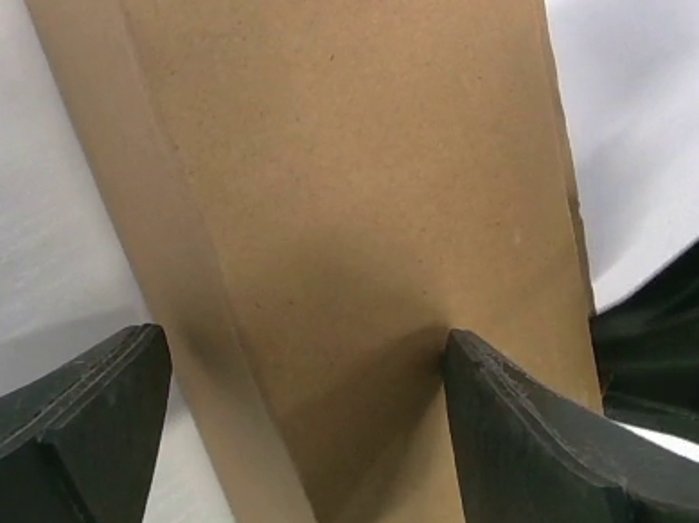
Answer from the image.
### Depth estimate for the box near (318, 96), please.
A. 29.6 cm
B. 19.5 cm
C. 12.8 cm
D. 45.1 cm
C. 12.8 cm

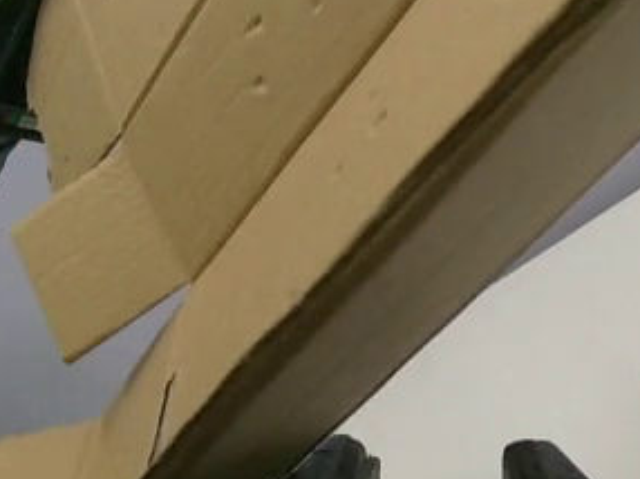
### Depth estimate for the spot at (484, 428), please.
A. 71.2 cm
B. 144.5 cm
A. 71.2 cm

